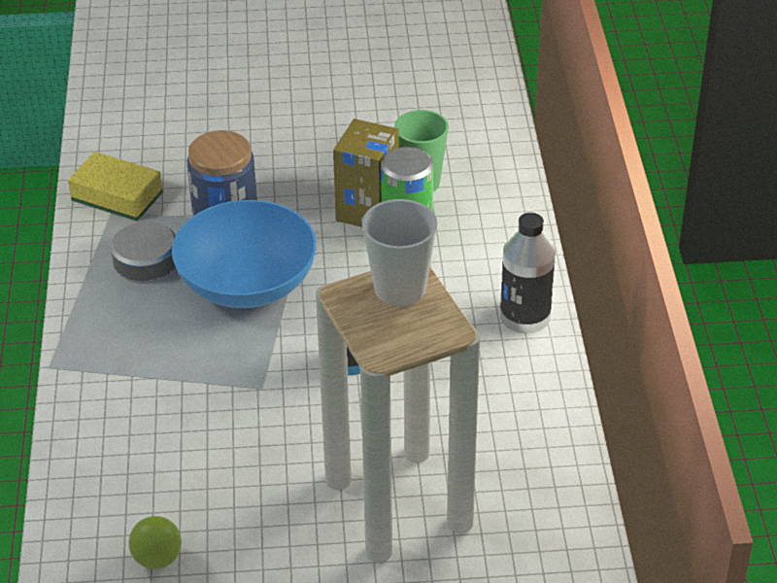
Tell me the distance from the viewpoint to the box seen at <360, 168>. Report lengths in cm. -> Its depth is about 223 cm.
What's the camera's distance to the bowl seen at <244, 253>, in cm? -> It's 225 cm away.
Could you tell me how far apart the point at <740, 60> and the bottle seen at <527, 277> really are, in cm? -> About 106 cm.
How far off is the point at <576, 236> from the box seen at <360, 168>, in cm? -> Around 50 cm, point to point.
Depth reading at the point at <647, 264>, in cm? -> 209 cm.
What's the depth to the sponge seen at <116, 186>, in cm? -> I'd say 231 cm.
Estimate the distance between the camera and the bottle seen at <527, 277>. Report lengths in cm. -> 209 cm or so.
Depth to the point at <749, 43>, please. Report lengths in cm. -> That's 295 cm.
